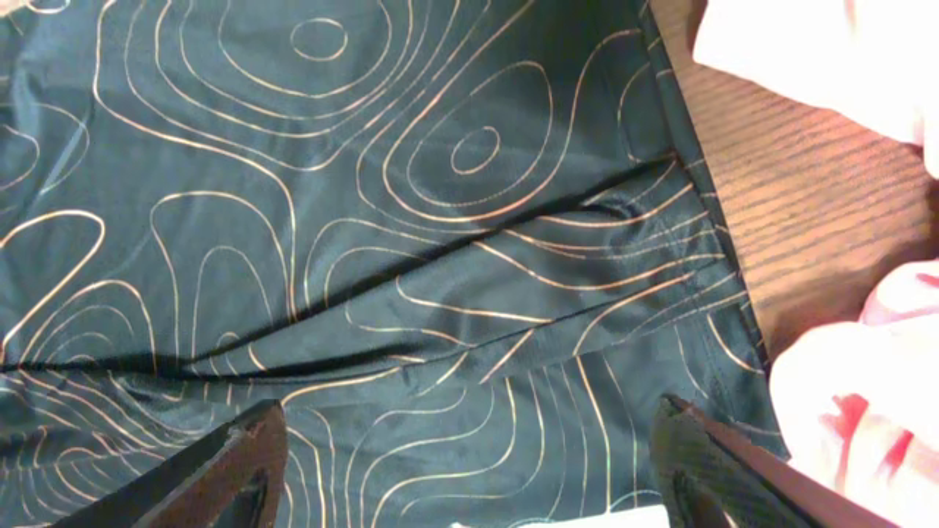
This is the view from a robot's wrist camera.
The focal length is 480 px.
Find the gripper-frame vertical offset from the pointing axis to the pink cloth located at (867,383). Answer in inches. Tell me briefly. It's 1.5 inches down in the gripper's frame.
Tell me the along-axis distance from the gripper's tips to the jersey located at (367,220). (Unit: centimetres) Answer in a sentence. The forward distance from the fingertips along the gripper's axis to the jersey located at (367,220) is 14.8 centimetres.
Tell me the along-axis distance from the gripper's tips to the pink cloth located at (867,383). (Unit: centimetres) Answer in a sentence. The forward distance from the fingertips along the gripper's axis to the pink cloth located at (867,383) is 6.5 centimetres.
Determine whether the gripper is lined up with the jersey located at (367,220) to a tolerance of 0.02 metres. no
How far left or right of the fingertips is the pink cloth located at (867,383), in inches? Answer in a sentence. The off-center distance of the pink cloth located at (867,383) from the gripper centerline is 5.7 inches right.
